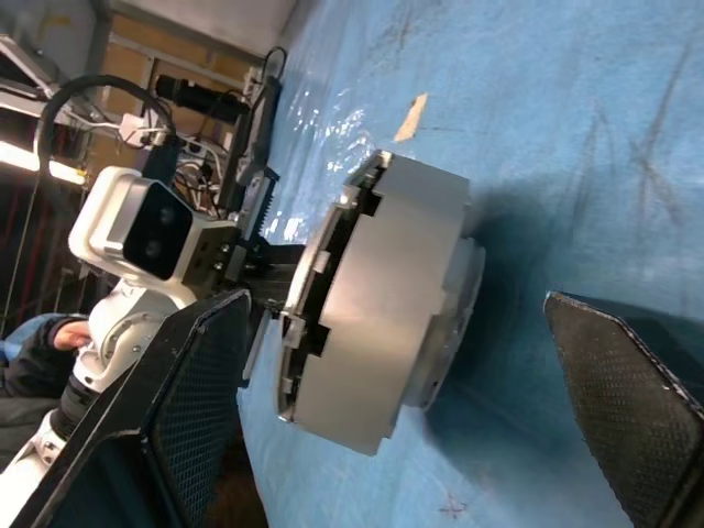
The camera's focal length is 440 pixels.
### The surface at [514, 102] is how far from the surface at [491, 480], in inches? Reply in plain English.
approx 5.0 inches

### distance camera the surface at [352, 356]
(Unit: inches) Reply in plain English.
4.3 inches or so.

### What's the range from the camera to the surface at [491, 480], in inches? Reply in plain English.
Roughly 4.8 inches.

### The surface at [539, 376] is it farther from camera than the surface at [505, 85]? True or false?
False

